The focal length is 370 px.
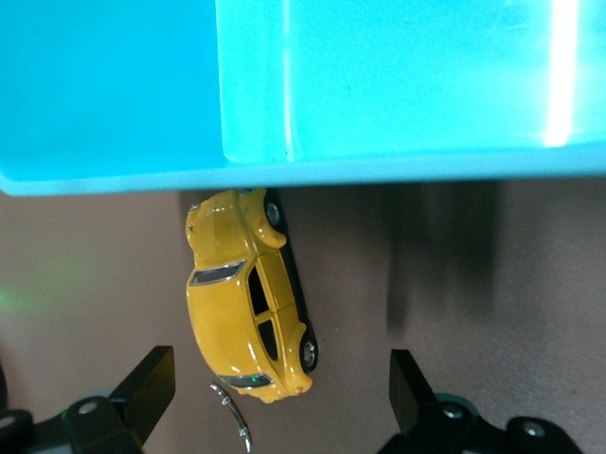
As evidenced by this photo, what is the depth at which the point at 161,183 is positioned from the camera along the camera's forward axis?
0.283 feet

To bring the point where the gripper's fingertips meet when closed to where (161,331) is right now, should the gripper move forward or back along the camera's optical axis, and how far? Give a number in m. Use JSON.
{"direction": "forward", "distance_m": 0.067}

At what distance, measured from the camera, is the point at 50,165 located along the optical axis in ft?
0.391

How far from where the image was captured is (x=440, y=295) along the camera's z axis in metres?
0.159

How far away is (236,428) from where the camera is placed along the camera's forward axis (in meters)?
0.216

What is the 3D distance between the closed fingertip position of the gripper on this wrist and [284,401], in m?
0.048

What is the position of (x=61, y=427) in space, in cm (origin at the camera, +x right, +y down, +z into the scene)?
(-6.7, 5.4, 10.0)

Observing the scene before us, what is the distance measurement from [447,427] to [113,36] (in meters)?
0.175

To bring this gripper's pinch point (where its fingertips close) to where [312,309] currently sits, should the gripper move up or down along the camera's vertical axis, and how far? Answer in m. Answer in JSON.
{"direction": "up", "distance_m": 0.022}

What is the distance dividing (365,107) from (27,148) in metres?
0.126

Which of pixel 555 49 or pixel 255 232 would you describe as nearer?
pixel 555 49

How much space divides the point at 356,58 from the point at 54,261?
255 mm

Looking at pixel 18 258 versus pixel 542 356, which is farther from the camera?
pixel 18 258

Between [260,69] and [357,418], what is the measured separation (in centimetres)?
18.0

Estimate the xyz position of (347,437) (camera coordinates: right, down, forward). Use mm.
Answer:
(21, 106, 186)

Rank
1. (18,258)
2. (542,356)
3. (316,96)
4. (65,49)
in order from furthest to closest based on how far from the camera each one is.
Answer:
(18,258) > (316,96) > (542,356) > (65,49)

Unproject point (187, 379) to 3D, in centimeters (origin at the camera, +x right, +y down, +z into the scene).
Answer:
(-7.4, 9.3, 22.7)

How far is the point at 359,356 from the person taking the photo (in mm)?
179

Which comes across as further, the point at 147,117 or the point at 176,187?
the point at 147,117

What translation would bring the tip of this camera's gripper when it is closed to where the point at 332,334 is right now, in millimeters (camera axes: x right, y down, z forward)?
(24, -11, 19)

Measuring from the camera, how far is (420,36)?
0.487 feet

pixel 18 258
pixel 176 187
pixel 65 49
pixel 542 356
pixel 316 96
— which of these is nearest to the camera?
pixel 176 187

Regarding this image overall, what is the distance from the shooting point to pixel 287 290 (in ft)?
0.581

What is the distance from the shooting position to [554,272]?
140 millimetres

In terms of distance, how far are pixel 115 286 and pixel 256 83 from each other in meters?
0.163

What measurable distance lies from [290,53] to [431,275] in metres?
0.121

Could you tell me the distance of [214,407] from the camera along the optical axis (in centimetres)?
22.1
